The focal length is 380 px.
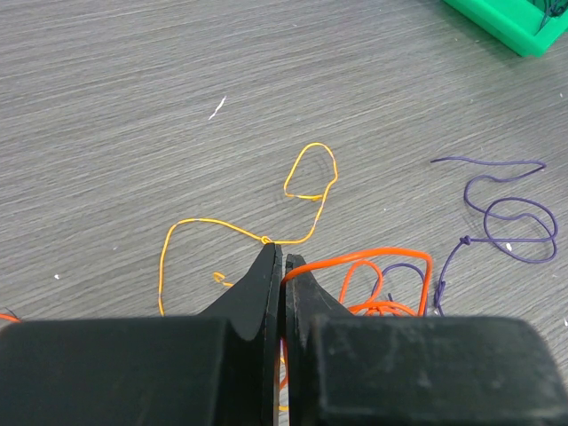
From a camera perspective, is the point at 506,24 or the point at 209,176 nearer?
the point at 209,176

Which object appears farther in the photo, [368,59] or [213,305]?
[368,59]

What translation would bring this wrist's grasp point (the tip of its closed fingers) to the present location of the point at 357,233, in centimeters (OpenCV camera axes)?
(5.1, -0.4, 11.8)

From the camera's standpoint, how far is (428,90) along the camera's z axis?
327mm

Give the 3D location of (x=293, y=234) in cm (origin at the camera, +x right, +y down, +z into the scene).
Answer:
(0.6, 1.5, 26.1)

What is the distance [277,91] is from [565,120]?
0.844ft

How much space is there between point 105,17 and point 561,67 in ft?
1.364

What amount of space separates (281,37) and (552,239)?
0.269 meters

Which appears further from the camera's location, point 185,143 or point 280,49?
point 280,49

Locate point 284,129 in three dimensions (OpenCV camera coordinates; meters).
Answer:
(0.000, -0.064, 0.294)

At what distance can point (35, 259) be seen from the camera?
0.774 ft

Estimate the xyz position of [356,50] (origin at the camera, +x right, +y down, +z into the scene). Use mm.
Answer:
(64, -143, 335)

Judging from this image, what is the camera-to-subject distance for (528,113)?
331 millimetres

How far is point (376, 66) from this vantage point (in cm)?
33.0

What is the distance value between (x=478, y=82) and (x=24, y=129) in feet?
1.205

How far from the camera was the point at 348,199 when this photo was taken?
277 mm

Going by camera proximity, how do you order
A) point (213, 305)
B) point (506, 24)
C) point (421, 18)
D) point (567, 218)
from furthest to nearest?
point (421, 18) > point (506, 24) > point (567, 218) > point (213, 305)

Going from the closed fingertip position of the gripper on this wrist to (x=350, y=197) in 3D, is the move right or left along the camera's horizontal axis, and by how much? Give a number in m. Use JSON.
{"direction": "right", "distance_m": 0.048}

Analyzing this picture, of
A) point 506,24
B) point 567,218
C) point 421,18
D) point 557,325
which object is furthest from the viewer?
point 421,18

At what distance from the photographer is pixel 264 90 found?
306 mm

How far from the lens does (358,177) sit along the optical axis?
0.934ft

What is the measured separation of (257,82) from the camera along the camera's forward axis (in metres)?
0.308

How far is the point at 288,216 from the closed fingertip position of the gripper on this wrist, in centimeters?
11.8

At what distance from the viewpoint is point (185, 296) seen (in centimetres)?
23.7

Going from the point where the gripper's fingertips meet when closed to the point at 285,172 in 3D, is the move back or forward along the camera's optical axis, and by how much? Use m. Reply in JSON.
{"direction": "forward", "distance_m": 0.130}

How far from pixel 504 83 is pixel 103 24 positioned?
0.350 meters
